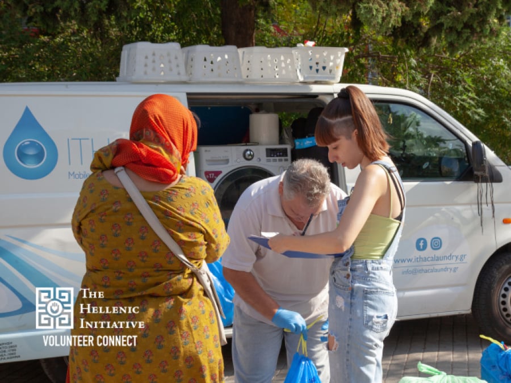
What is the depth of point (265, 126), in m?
5.941
